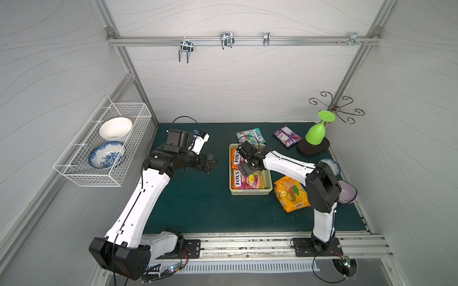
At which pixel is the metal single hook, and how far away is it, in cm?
(266, 41), 80.3 cm
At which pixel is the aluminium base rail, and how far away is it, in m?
(224, 245), 0.766 m
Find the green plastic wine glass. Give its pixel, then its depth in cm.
(315, 135), 87.3 cm
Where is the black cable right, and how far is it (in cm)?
(312, 260), 66.1 cm
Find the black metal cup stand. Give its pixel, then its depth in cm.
(334, 109), 87.8 cm
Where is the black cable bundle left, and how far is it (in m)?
(150, 275), 0.690 m
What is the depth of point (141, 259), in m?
0.405
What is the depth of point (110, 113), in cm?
75.5
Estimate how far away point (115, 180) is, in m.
0.568
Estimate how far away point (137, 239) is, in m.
0.403
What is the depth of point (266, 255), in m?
0.742
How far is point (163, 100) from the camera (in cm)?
110.2
